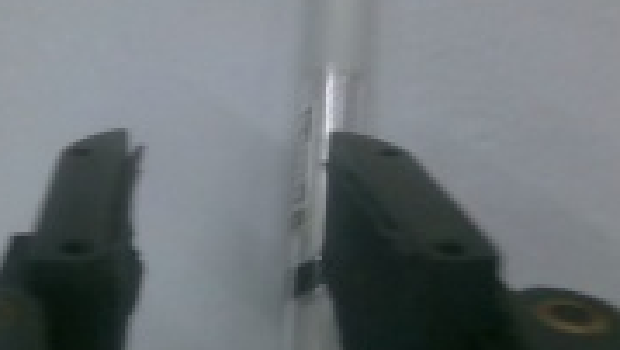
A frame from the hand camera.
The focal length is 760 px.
Tell me whether point (119, 275) is closer to the camera than point (77, 19). Write 1 for yes and 0 for no.

1

In this picture, how far from the camera is point (261, 81)?

~153 mm.

How far from the camera would you say point (219, 220) is?

~143 mm.

